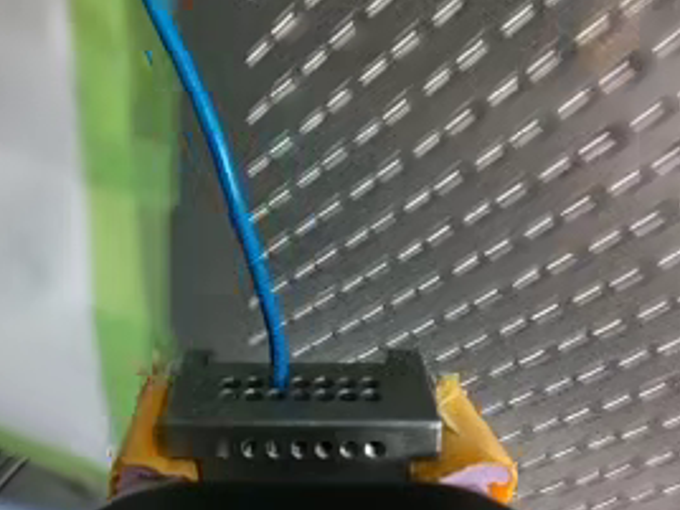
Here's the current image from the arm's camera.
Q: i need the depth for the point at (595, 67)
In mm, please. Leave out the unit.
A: 220
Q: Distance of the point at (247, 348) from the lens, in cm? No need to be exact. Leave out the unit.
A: 33
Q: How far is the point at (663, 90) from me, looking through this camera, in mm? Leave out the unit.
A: 217
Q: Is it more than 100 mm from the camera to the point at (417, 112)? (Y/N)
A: Y
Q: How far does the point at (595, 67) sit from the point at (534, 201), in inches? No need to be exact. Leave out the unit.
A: 2
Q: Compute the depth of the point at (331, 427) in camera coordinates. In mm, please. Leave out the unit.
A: 112
